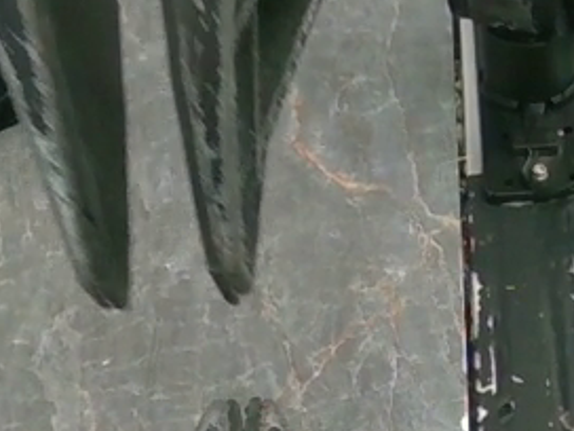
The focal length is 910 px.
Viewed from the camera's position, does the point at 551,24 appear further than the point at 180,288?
No

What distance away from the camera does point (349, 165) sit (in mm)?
637

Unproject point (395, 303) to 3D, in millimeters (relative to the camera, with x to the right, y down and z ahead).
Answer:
(66, 54, 558)

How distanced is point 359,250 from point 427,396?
114 millimetres

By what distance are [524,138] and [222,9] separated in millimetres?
493

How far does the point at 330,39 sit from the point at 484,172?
0.19 metres

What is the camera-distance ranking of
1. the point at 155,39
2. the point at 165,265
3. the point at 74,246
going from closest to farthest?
the point at 74,246
the point at 165,265
the point at 155,39

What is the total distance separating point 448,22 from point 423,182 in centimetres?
15.8

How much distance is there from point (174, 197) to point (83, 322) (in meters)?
0.11

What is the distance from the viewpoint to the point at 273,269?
593 mm

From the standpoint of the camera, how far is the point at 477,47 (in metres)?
0.61

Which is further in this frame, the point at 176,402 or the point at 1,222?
the point at 1,222

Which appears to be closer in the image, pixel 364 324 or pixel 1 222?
pixel 364 324

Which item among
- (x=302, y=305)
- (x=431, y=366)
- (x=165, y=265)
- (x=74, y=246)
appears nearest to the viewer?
(x=74, y=246)

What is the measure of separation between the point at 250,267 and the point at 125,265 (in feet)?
0.07

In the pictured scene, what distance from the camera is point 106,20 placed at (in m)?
0.16

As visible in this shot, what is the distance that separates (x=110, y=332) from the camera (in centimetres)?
58.7

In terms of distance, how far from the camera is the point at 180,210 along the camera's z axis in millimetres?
642

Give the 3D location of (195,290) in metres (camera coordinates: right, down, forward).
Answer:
(-0.061, 0.050, 0.595)

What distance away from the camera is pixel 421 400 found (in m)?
0.51

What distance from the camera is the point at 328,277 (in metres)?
0.58

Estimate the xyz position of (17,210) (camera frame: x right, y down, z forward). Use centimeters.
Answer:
(-20.0, -0.3, 67.5)

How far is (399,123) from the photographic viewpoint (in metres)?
0.65
